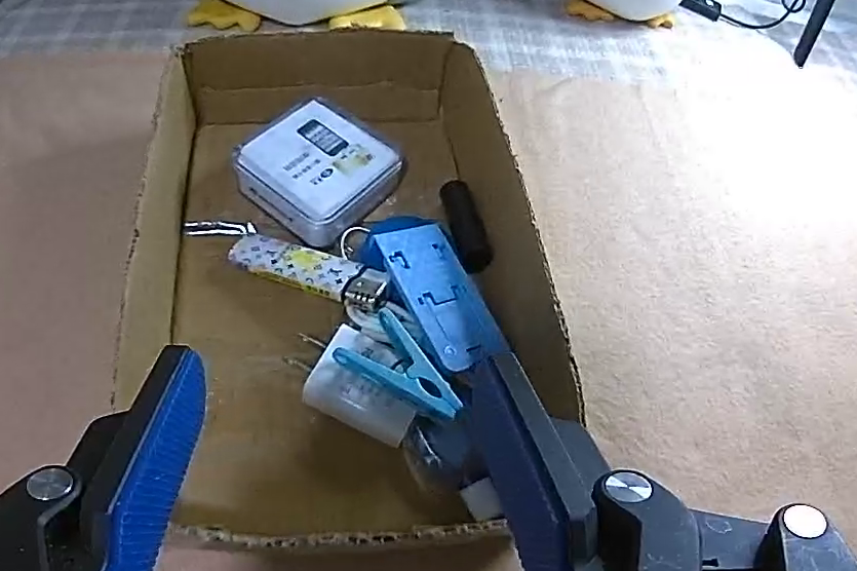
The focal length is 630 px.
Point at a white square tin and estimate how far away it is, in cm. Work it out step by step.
Location: (317, 168)
Edges: (272, 218), (358, 122)
Size in the image = √((358 − 272)² + (218 − 122)²) = 129 px
Real size ≈ 7.3 cm
Depth = focal length × real size ÷ size in the image = 630 × 7.3 ÷ 129 = 35.7 cm
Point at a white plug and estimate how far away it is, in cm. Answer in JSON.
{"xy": [358, 400], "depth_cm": 25.1}
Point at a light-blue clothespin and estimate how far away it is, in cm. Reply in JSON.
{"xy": [420, 369], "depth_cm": 24.7}
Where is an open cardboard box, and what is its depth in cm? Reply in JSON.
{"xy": [153, 215], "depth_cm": 28.7}
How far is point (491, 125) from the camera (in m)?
0.32
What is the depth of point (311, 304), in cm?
31.1
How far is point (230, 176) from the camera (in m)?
0.36
